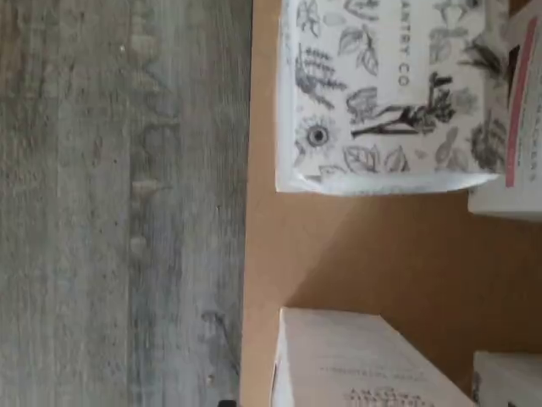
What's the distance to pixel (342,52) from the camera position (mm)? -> 150
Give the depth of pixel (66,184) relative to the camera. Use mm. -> 397
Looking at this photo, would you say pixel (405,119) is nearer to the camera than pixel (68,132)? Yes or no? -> yes
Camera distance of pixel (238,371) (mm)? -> 409
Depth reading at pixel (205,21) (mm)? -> 401
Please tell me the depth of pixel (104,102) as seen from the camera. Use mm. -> 398
